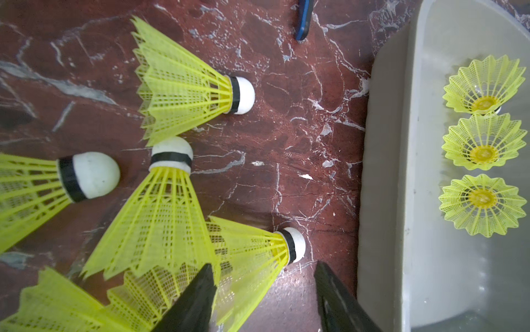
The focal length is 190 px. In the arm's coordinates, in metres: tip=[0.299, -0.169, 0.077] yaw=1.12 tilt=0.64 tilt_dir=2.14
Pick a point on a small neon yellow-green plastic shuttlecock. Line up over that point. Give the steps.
Small neon yellow-green plastic shuttlecock: pixel (481, 203)
Spot straight below the gripper: (251, 253)
Offset right in the image ≈ 0.295 m
Offset up in the image ≈ 0.014 m
Image right, in the arm's axes = (cos(yaw), sin(yaw)) = (cos(1.12), sin(1.12)) = (0.436, 0.900)
Image up, in the arm's axes = (-sin(yaw), cos(yaw)) = (-0.900, 0.436)
Move = offset right * image right + offset up * image up = 0.295 * (0.436, 0.900) + 0.014 * (-0.900, 0.436) = (0.116, 0.272) m
Target = tip + move = (0.299, -0.169) + (0.116, 0.272) = (0.415, 0.103) m
Length of the move = sqrt(0.116^2 + 0.272^2) = 0.296 m
Lined up before the move (within 0.02 m)? 0.296 >= 0.02, so no
